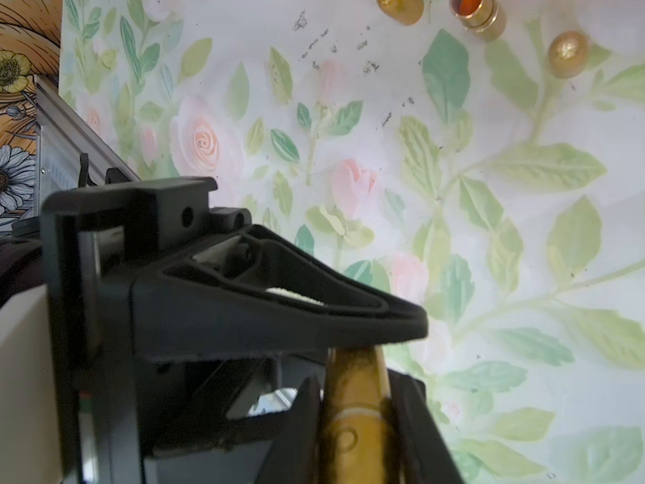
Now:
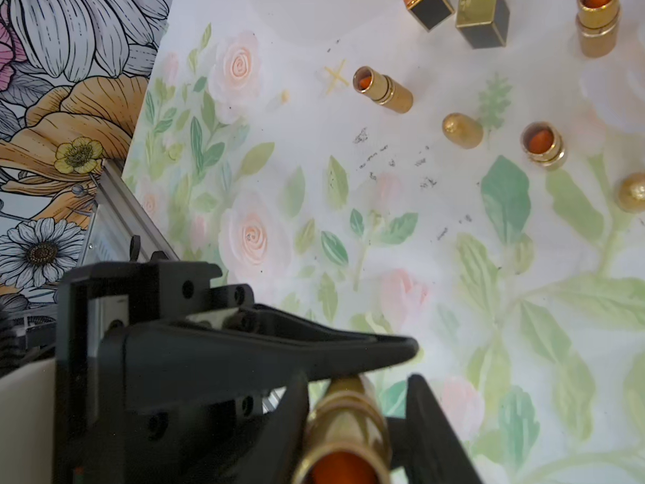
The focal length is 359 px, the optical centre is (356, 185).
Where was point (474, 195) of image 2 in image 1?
[416, 75]
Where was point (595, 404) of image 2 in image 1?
[522, 261]
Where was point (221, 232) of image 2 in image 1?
[171, 141]
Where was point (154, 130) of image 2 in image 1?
[81, 36]
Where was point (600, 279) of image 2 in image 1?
[532, 148]
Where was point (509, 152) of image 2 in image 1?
[450, 25]
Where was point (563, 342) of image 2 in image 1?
[496, 210]
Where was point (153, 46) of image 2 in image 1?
out of view
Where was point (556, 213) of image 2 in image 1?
[494, 86]
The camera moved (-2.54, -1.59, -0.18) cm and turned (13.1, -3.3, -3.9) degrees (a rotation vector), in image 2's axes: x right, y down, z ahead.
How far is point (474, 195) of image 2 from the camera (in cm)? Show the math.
Same point in image 1: (416, 75)
Lens distortion: small, but non-square pixels can throw off triangulation
Depth ≈ 25.1 cm
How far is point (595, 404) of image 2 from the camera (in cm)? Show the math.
Same point in image 1: (522, 261)
Lens distortion: small, but non-square pixels can throw off triangulation
Depth ≈ 20.8 cm
